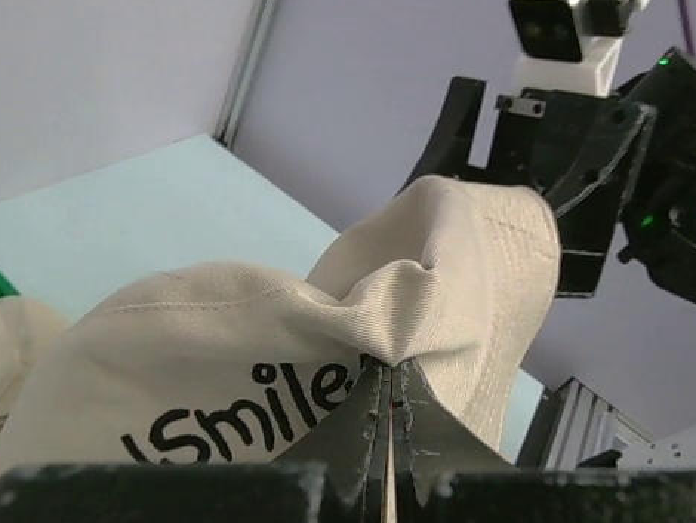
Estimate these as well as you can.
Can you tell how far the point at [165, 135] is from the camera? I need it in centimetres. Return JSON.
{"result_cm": 91.3}
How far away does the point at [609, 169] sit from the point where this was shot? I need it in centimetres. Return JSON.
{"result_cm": 27.5}
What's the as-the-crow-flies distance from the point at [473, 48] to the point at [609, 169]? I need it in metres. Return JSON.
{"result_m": 0.583}
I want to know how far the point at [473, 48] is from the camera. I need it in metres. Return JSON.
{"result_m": 0.801}
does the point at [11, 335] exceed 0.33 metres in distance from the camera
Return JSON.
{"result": true}
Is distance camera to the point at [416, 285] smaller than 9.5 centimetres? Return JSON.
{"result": false}
